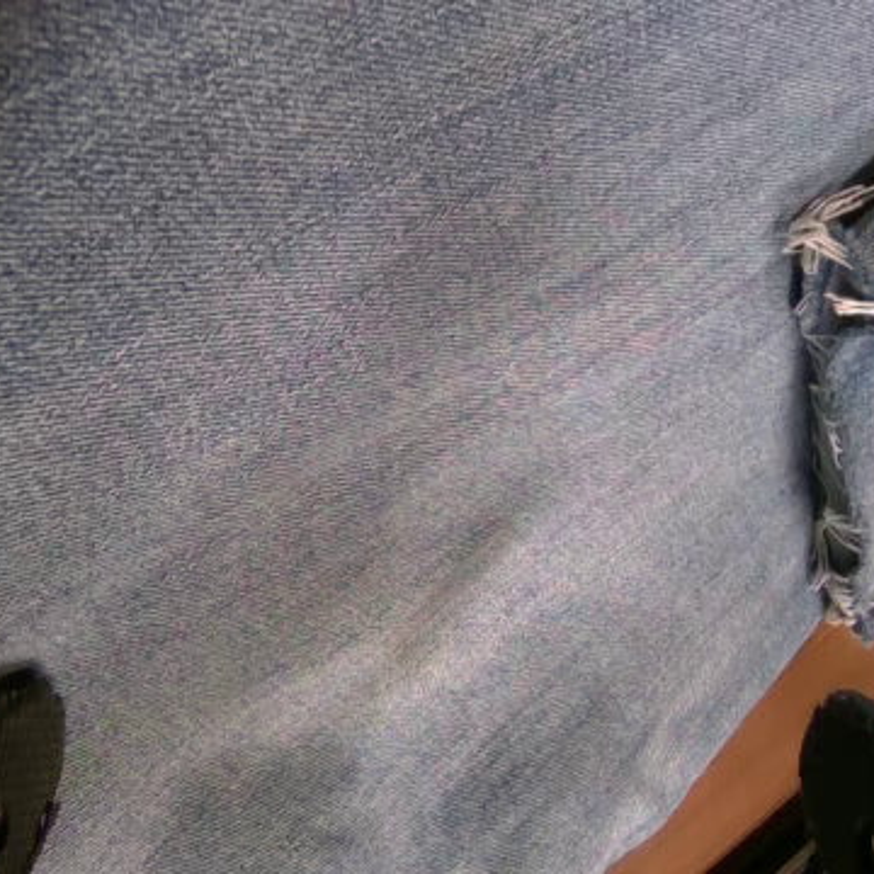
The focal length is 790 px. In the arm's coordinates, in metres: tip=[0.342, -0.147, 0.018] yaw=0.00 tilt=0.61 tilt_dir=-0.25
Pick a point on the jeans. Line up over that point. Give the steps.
Jeans: at (236, 375)
Spot straight below the gripper: (315, 568)
Gap right in the image ≈ -0.007 m
Gap up in the image ≈ 0.035 m
Image right, in the arm's axes = (cos(yaw), sin(yaw)) = (cos(0.00), sin(0.00)) = (1.000, 0.000)
Image up, in the arm's axes = (-sin(yaw), cos(yaw)) = (0.000, 1.000)
Move = gap right × image right + gap up × image up = -0.007 × (1.000, 0.000) + 0.035 × (0.000, 1.000) = (-0.007, 0.035) m
Goal = tip + move = (0.342, -0.147) + (-0.007, 0.035) = (0.335, -0.112) m
Length of the move = √((-0.007)² + 0.035²) = 0.036 m
Already lined up (within 0.02 m)? 0.036 ≥ 0.02, so no
